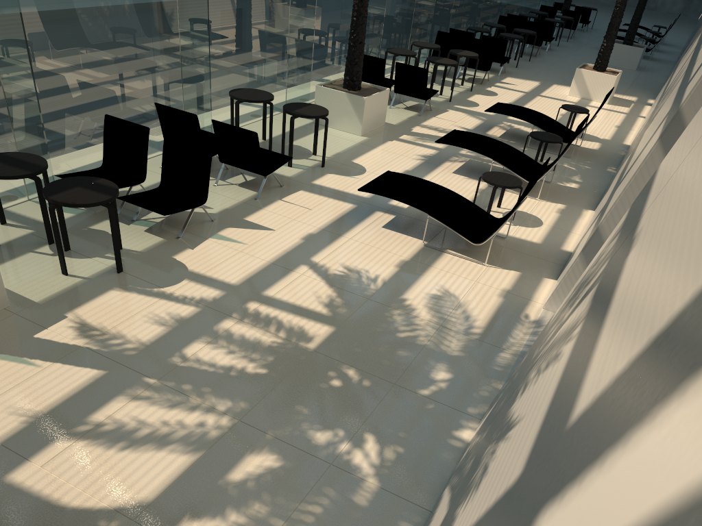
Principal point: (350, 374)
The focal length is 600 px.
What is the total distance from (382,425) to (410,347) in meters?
1.16

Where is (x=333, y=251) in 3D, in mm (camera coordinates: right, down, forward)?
(-206, -1443, 7039)

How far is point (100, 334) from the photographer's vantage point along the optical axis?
5289mm

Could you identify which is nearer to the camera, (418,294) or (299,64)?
(418,294)

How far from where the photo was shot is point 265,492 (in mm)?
4117

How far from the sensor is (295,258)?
6.80 m

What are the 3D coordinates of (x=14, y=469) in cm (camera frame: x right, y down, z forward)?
(-227, 64, 403)

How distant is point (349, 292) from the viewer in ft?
20.8

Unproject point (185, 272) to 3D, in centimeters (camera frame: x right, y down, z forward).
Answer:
(-174, -107, 629)

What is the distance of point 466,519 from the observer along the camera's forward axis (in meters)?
2.34

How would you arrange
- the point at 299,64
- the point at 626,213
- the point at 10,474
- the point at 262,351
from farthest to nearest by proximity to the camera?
the point at 299,64 > the point at 262,351 > the point at 10,474 > the point at 626,213

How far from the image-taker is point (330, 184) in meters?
8.68

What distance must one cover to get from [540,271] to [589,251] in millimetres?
1261

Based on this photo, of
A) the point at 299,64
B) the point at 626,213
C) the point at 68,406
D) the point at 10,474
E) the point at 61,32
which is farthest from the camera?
the point at 299,64

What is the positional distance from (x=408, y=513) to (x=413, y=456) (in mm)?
553

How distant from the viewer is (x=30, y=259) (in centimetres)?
613

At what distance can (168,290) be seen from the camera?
5982mm

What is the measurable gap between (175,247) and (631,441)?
20.8 feet

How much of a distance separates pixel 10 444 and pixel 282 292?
2930mm

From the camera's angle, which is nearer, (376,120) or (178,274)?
(178,274)

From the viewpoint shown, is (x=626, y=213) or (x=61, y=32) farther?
(x=61, y=32)

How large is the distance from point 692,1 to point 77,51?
4311cm

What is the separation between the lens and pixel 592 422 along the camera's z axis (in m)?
1.37
